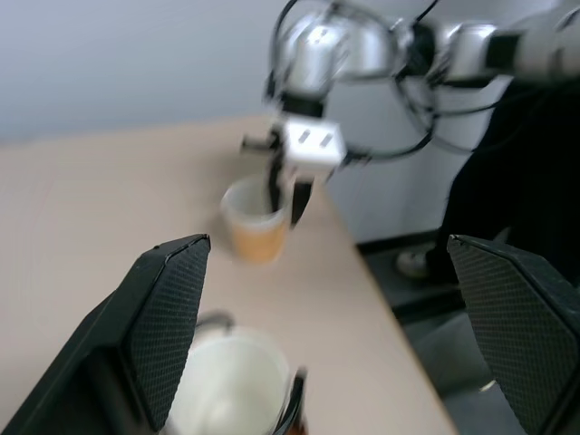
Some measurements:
Judging by eye, the point at (136, 396) is 63 mm from the camera.
Seen from the camera, the point at (330, 159) lies at a depth of 303 mm.
From where the picture was taken, the point at (538, 14) is about 340 mm away.
The real-world distance between the point at (136, 396) and the point at (277, 185) is approximately 322 mm.
A straight line from the point at (184, 307) to the point at (330, 159) would be 239 mm long.
The point at (520, 310) appears at a camera distance of 72 mm.
